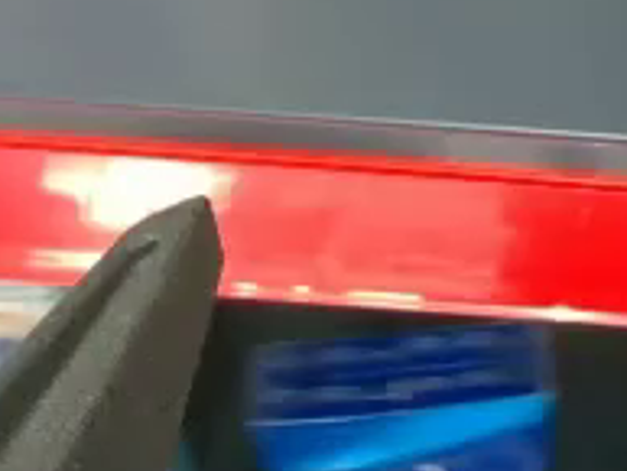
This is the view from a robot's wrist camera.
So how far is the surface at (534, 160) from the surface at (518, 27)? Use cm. Approximately 5 centimetres.
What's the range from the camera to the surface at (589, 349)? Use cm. About 70 centimetres.
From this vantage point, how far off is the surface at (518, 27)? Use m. Its depth is about 0.29 metres.
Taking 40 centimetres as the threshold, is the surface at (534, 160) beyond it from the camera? no
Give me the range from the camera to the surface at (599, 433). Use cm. It's roughly 66 centimetres from the lens.
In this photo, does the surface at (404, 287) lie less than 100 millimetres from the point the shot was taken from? no
